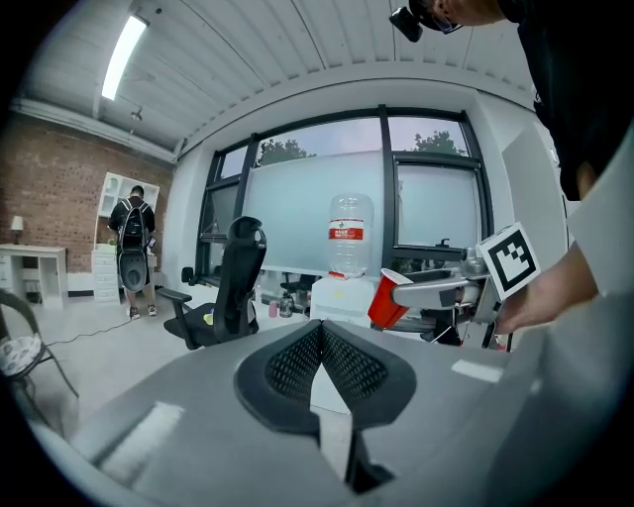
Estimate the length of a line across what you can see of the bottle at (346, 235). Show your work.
True size ≈ 20.6 cm
Opposite edges: (329, 234), (371, 237)
Size in pixels = sqrt((371 - 329)^2 + (237 - 234)^2) = 42 px
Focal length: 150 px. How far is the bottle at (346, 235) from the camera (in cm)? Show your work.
Distance from the camera = focal length * true size / size in pixels = 150 * 20.6 / 42 = 73.6 cm
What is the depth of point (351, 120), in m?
1.280
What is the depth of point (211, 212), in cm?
190.8
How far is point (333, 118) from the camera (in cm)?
131.7
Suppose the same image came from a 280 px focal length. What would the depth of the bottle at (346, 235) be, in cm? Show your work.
Distance from the camera = focal length * true size / size in pixels = 280 * 20.6 / 42 = 137.3 cm
